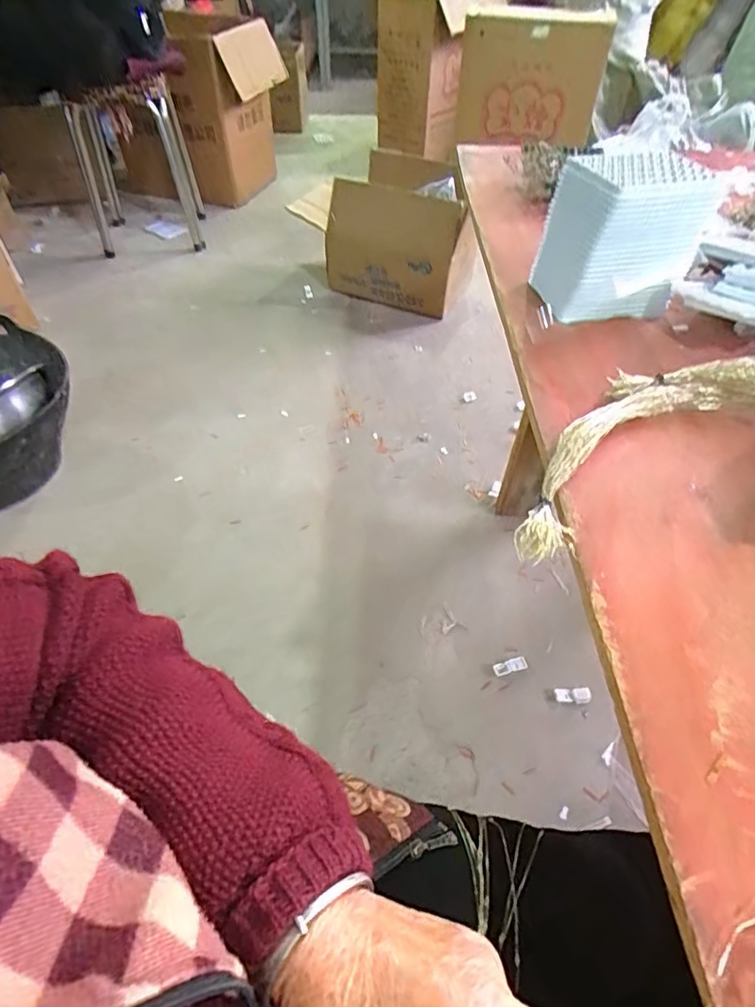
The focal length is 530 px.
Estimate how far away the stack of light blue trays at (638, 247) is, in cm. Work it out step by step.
Endpoints: (545, 221), (712, 221)
Actual size ≈ 17.4 cm
Size in the image = 712 - 545 = 167 px
Distance = focal length × actual size / size in the image = 530 × 17.4 / 167 = 55.2 cm
